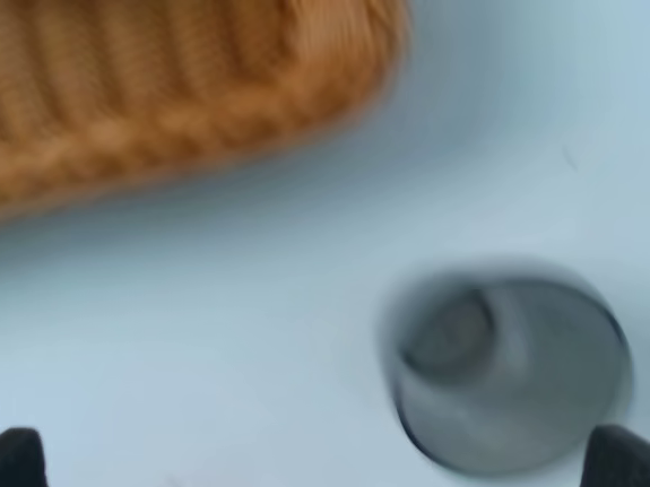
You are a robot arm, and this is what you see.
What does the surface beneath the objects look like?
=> It is a plain, pale surface, whitish with a bluish tint.
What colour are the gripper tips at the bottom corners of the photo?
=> The gripper tips are black.
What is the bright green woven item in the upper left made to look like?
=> The woven item in the upper left is brown, not bright green, and it looks like a basket or tray.
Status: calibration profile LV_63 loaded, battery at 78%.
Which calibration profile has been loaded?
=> LV_63
Measure how far the cup @ column 509, row 374 is from the gripper's fingertips. A rough figure will do.
=> about 206mm
